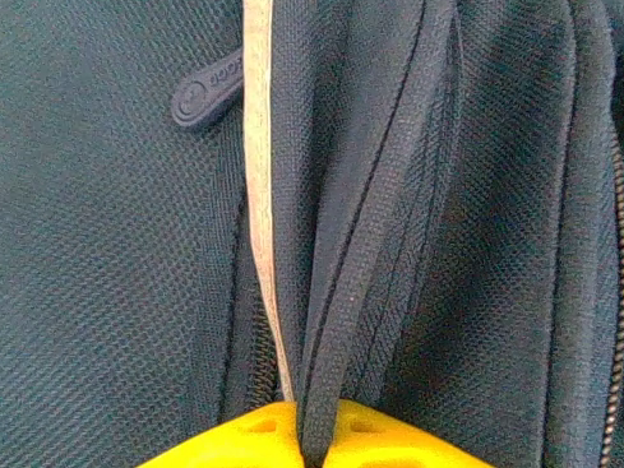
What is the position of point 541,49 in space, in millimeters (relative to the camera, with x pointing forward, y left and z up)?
(95, -43, 35)

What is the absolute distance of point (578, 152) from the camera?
0.292ft

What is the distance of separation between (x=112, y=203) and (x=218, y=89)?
3.8cm

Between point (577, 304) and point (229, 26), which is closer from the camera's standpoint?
point (577, 304)

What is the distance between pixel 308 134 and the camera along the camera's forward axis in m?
0.10

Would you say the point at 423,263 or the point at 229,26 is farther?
the point at 229,26

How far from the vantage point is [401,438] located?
7.4cm

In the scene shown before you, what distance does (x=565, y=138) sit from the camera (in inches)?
3.49

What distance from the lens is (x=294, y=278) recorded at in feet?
0.30

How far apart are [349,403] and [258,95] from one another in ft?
0.20

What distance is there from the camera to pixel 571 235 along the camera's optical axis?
87mm

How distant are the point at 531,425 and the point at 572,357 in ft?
0.04

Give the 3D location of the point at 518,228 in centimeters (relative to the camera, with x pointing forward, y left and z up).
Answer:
(9.1, -3.7, 0.1)

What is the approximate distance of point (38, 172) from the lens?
130 mm

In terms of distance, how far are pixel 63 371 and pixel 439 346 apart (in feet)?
0.28

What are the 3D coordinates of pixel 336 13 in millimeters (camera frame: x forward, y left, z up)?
(104, -5, 45)

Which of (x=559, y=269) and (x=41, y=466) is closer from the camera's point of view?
(x=559, y=269)

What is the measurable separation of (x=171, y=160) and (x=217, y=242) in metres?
0.03

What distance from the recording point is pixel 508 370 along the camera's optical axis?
86 mm

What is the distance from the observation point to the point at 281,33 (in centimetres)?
9.7
